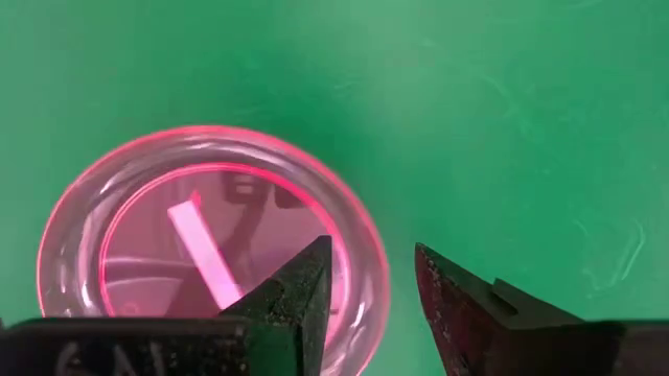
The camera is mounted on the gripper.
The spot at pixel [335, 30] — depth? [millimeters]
143

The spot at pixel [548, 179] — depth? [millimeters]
163

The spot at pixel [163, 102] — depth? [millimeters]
148

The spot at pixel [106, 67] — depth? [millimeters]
143

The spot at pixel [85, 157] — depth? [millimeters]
152

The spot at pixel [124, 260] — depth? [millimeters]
154

